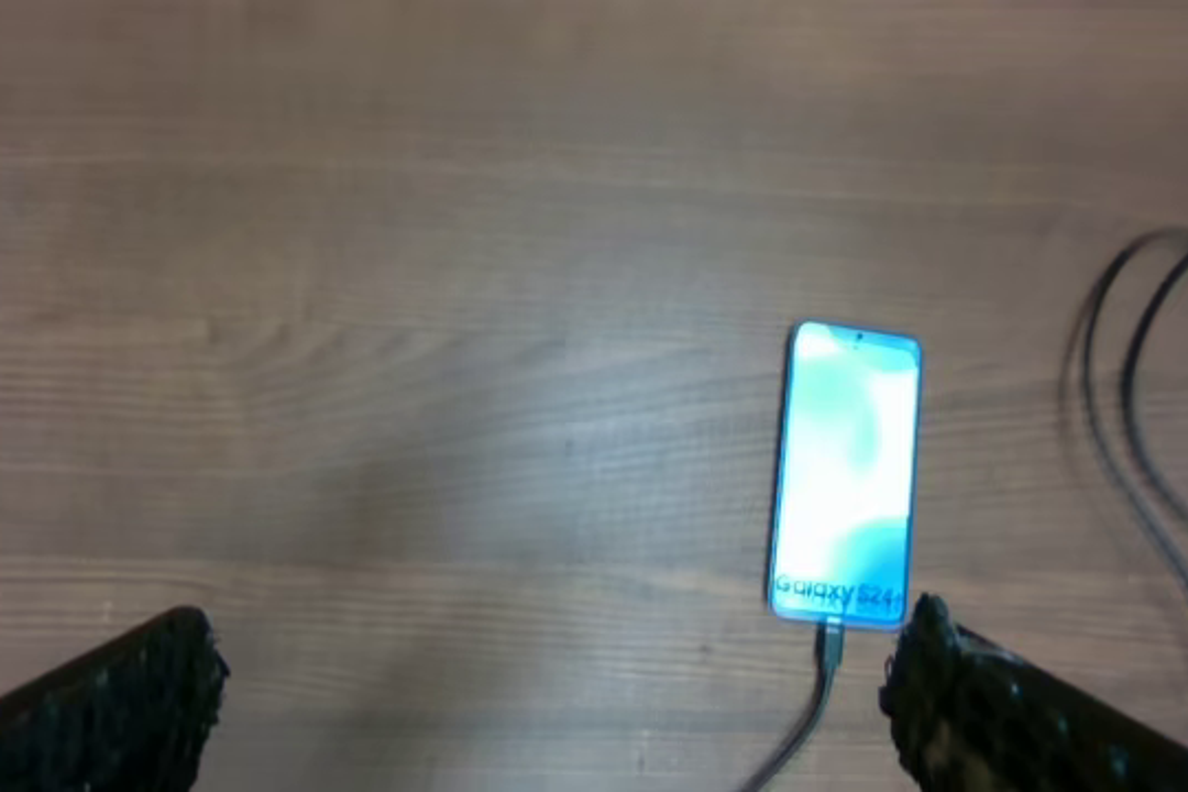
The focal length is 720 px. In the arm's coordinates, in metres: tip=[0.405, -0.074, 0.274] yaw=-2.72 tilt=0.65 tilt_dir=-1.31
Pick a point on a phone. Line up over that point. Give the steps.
Phone: pixel (841, 535)
Going straight down, the gripper lands at: (499, 560)
Gap right in the image ≈ 0.183 m
Gap up in the image ≈ 0.013 m
Image right, in the arm's axes = (cos(yaw), sin(yaw)) = (cos(-2.72), sin(-2.72)) = (-0.912, -0.409)
Image up, in the arm's axes = (-sin(yaw), cos(yaw)) = (0.409, -0.912)
Move = gap right · image right + gap up · image up = 0.183 · (-0.912, -0.409) + 0.013 · (0.409, -0.912) = (-0.162, -0.087) m
Target = tip + move = (0.405, -0.074) + (-0.162, -0.087) = (0.243, -0.161) m
Length of the move = √((-0.162)² + (-0.087)²) = 0.184 m
Lined up before moving (within 0.02 m)? 0.184 ≥ 0.02, so no
